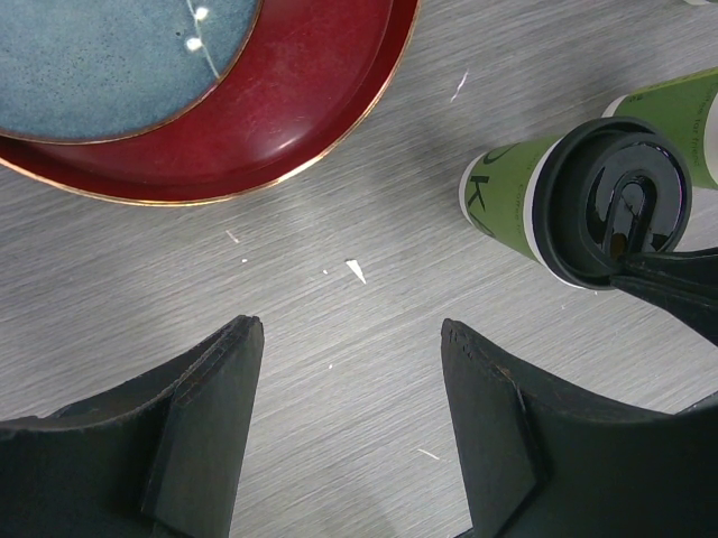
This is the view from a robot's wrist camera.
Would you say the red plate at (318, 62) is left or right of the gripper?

left

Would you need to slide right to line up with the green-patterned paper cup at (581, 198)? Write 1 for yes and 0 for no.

1

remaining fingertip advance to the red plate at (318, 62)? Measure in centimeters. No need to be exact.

19 cm

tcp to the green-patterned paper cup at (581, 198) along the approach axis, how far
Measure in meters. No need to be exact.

0.07 m

